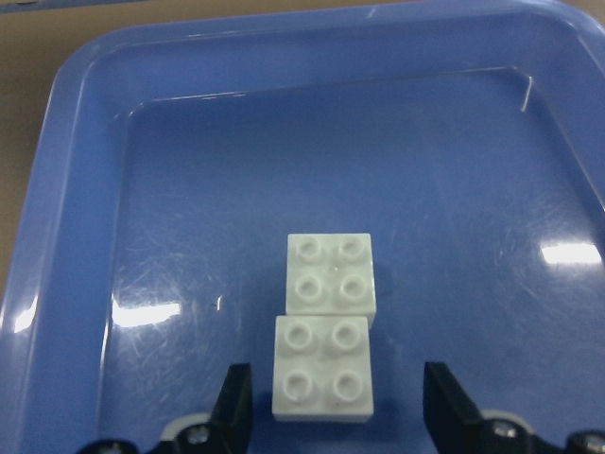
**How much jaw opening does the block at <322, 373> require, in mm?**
~31 mm

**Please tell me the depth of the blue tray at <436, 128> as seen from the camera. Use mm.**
~224 mm

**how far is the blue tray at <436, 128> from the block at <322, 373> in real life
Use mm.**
~140 mm

